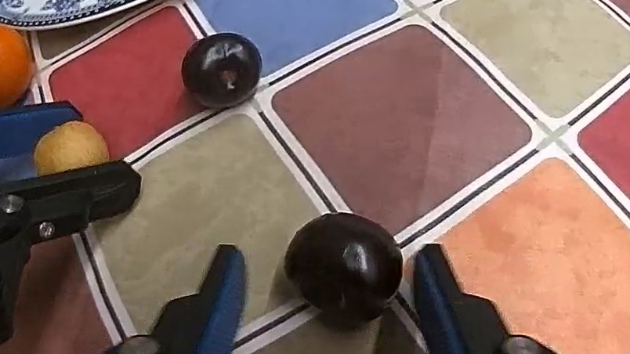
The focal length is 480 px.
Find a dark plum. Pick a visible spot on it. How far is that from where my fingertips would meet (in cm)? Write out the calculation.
Where the fingertips would meet: pixel (332, 261), depth ≈ 12.9 cm
Dark plum: pixel (342, 270), depth ≈ 11.3 cm
Forward = object depth - fingertip depth = 11.3 - 12.9 = -1.6 cm
Right of the fingertips ≈ 0.2 cm
Down from the fingertips ≈ -0.2 cm
Straight-line distance = √(forward² + right² + down²) = √((-1.6)² + 0.2² + (-0.2)²) = 1.6 cm
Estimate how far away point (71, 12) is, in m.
0.194
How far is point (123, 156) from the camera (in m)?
0.163
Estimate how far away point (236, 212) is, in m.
0.147
